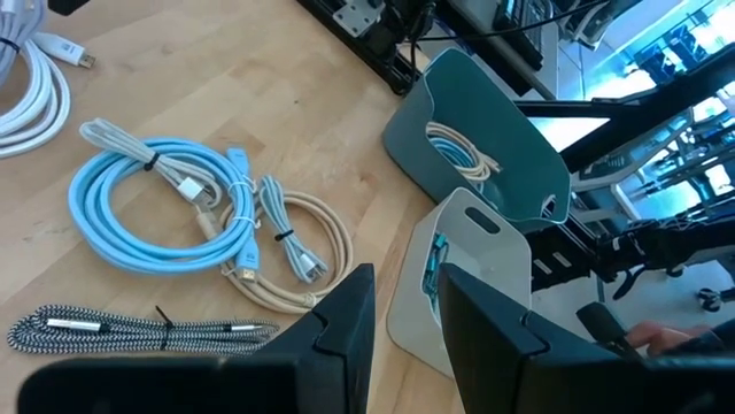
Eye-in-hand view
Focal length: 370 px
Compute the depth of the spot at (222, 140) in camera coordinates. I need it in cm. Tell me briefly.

Estimated at 39.0 centimeters.

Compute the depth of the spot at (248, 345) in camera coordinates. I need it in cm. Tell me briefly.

Estimated at 29.9 centimeters.

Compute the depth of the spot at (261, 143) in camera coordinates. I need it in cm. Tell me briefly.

Estimated at 41.9 centimeters.

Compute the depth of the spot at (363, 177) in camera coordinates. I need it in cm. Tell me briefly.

Estimated at 48.7 centimeters.

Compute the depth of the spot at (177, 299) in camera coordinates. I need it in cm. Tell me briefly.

Estimated at 29.8 centimeters.

